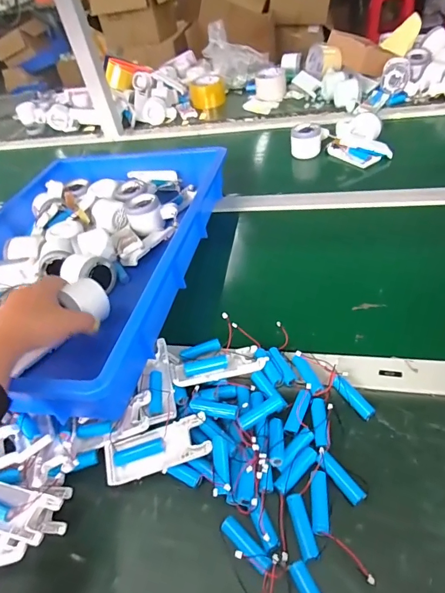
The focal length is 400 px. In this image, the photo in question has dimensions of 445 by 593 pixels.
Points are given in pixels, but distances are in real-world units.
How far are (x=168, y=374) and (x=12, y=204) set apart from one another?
0.450 metres

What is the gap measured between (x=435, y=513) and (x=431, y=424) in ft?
0.268

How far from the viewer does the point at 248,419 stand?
1.331 feet

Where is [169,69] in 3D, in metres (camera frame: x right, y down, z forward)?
(-0.150, -0.646, 1.126)

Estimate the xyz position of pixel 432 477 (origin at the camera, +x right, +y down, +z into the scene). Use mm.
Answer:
(191, 164, 360)

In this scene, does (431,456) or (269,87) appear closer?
(431,456)

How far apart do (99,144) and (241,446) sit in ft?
3.023

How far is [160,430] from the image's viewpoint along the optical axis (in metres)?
0.399

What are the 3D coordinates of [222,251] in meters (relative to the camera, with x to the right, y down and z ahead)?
(0.000, -0.076, 0.678)

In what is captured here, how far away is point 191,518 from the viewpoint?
1.209 ft

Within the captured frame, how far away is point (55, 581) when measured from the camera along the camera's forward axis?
34.9 cm

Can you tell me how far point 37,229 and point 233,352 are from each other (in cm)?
40.0

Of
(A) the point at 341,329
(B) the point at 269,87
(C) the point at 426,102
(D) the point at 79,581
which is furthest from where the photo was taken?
(B) the point at 269,87

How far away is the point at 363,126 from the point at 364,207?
215mm

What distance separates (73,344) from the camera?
0.510 metres

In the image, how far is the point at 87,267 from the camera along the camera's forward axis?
0.533 m

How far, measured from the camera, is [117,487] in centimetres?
39.8

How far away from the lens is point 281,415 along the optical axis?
414 mm

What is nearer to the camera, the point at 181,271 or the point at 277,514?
the point at 277,514

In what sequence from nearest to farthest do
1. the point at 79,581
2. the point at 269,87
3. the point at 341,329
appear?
the point at 79,581 → the point at 341,329 → the point at 269,87

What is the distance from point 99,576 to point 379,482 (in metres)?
0.263

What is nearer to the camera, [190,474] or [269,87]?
[190,474]

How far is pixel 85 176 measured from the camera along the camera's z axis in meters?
0.804
